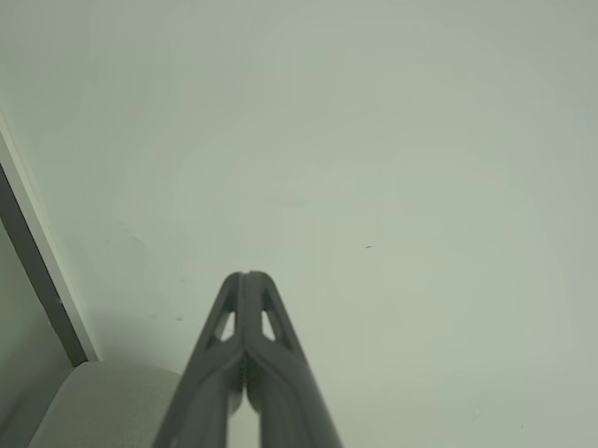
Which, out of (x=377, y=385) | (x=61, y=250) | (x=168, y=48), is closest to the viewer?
(x=168, y=48)

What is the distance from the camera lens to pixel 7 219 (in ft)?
2.033

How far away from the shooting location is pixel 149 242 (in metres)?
0.663

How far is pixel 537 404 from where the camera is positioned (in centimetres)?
84.3

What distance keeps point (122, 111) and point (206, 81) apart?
122 mm

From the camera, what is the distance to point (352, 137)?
61.6cm

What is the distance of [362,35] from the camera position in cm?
56.1

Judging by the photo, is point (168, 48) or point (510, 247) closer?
point (168, 48)

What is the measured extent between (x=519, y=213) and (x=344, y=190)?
263mm

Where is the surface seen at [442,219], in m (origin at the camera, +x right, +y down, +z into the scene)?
(0.214, -0.006, 0.675)

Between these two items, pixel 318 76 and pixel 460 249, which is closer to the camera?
pixel 318 76

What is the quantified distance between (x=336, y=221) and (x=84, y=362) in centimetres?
54.7

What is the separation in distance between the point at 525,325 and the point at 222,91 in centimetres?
63.4

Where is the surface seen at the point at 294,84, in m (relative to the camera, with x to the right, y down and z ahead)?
(-0.006, -0.181, 0.580)

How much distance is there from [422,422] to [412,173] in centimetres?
52.5

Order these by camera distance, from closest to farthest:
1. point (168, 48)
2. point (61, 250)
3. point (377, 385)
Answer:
point (168, 48)
point (61, 250)
point (377, 385)

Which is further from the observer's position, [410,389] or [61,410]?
[410,389]

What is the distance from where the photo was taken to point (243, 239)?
0.673 metres

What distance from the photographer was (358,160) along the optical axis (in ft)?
2.064

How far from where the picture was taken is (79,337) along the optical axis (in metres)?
0.731

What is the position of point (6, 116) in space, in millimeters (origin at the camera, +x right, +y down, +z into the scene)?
(-404, -153, 559)

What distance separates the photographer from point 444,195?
0.658 m

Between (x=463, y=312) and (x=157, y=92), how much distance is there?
599 mm
